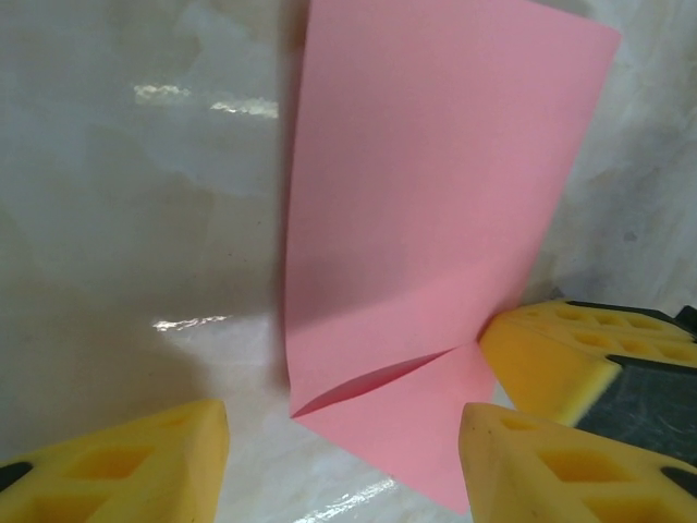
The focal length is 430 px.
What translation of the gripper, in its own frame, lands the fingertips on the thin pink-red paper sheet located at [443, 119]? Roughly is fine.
2 centimeters right, 6 centimeters up and 4 centimeters forward from the fingertips.
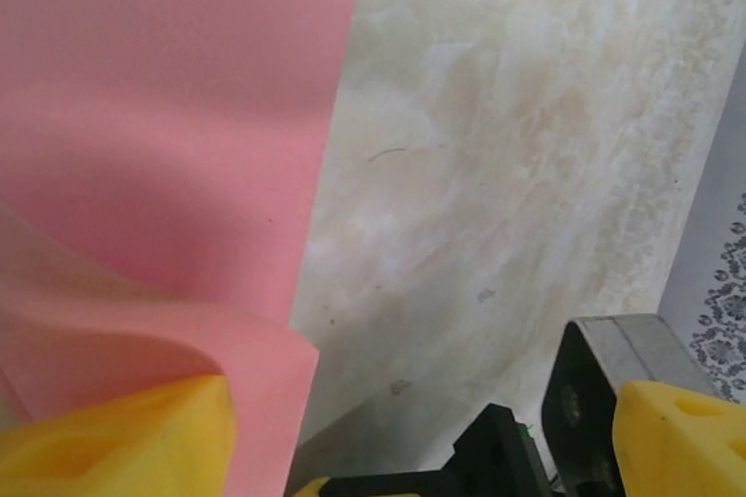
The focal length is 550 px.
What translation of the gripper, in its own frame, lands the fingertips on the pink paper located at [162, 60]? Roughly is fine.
4 centimeters left, 5 centimeters up and 2 centimeters forward from the fingertips.
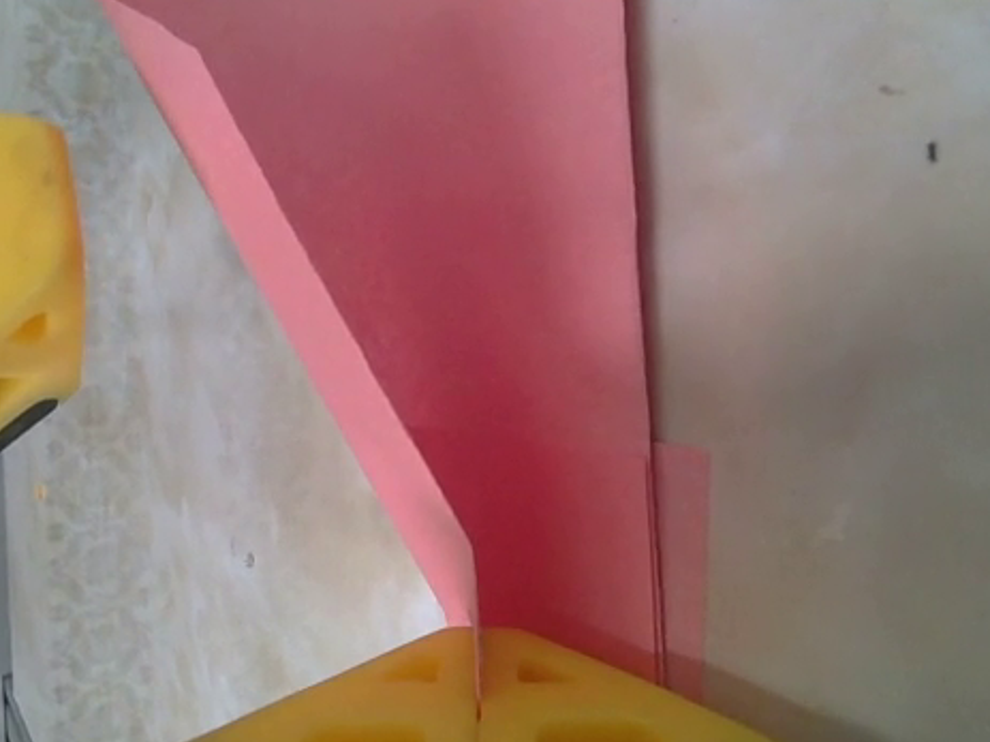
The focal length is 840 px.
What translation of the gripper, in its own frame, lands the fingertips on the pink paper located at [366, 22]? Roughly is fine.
1 centimeter left, 7 centimeters up and 3 centimeters forward from the fingertips.
